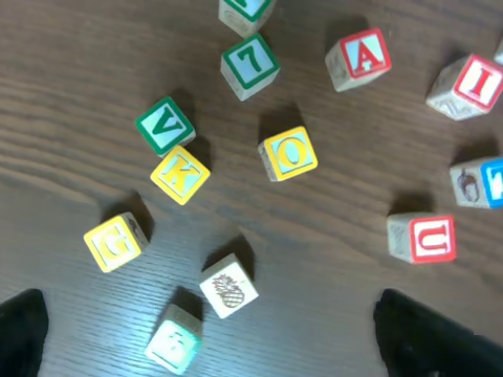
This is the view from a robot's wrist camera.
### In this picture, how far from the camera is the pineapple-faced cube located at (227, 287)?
Roughly 229 mm.

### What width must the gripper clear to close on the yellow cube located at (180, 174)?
It's about 30 mm across.

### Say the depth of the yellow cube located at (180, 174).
Close to 228 mm.

